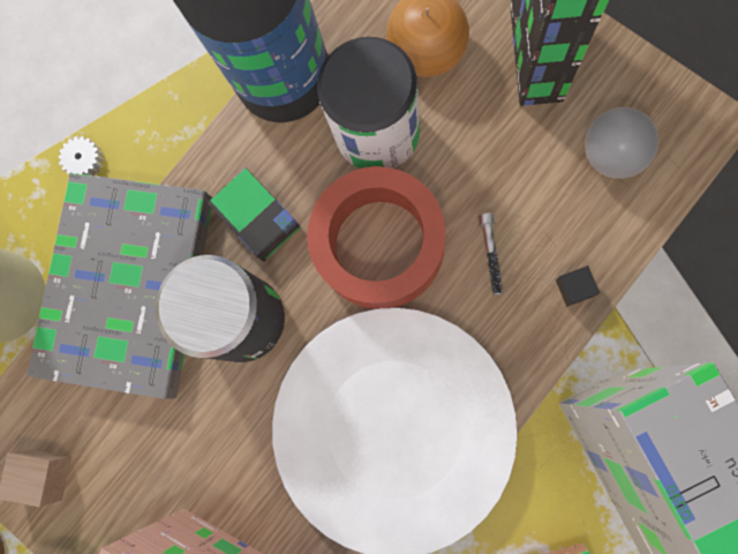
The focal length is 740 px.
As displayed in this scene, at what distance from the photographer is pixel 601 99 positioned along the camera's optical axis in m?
0.636

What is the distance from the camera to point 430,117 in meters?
0.647

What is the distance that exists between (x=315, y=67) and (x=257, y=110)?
0.070 metres

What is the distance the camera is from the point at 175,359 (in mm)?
616

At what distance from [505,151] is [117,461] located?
1.387 feet

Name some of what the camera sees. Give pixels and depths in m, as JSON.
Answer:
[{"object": "gear", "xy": [81, 157], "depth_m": 0.669}, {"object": "bolt", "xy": [491, 251], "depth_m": 0.612}, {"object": "ball", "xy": [622, 142], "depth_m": 0.573}]

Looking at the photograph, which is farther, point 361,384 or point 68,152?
point 68,152

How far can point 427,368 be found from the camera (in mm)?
611

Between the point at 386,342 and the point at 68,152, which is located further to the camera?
the point at 68,152

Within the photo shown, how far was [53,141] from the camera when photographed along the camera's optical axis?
152.7 centimetres

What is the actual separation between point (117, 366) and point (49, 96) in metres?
1.131

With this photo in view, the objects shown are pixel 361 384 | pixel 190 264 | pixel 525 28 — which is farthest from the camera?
pixel 361 384

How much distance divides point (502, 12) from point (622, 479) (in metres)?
0.406

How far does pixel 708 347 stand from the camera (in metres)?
1.351

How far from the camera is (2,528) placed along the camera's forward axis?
62.8 centimetres

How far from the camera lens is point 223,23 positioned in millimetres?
479

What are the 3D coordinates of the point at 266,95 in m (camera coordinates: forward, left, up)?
(0.596, 0.082, 0.146)

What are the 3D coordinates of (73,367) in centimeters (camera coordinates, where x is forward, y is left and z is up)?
(61.5, 24.5, -7.5)
